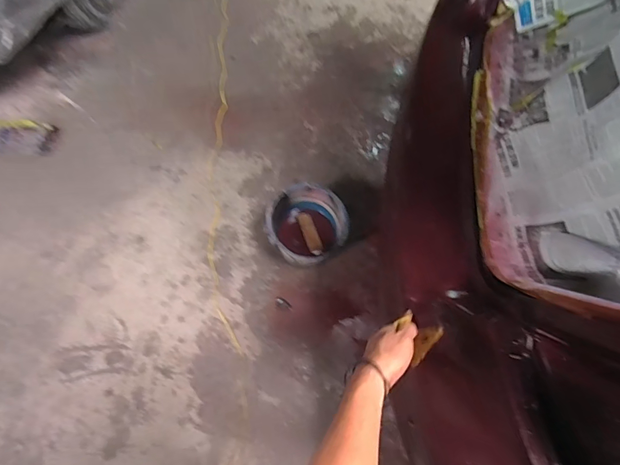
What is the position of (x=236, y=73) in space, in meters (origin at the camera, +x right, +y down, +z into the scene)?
(-0.313, -0.675, 1.591)

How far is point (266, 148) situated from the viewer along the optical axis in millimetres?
1525

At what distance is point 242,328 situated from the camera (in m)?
1.293

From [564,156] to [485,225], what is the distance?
0.178m

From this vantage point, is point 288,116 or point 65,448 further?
point 288,116

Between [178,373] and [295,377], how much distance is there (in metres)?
0.384

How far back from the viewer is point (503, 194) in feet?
2.322

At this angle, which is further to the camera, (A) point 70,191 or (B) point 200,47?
(B) point 200,47

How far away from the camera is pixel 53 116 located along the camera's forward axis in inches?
57.69

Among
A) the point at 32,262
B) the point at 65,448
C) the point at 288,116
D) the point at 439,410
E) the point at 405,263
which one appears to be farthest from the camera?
the point at 288,116

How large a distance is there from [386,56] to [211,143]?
0.869 m

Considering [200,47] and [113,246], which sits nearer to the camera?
[113,246]

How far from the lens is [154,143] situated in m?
1.486

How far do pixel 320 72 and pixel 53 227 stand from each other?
124.7 cm

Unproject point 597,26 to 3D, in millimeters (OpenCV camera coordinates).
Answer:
(587, -420, 761)

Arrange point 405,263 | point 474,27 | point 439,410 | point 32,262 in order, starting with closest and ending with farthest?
point 439,410
point 405,263
point 474,27
point 32,262

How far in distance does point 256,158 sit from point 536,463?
1292mm

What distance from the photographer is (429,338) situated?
58.7 cm

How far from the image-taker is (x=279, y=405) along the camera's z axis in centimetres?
120.4

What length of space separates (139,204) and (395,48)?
1.266 m

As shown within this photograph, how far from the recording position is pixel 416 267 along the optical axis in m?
0.750

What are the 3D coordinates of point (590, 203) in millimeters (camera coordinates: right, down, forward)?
(481, -49, 640)

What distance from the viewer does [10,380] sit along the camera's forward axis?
1.174 metres
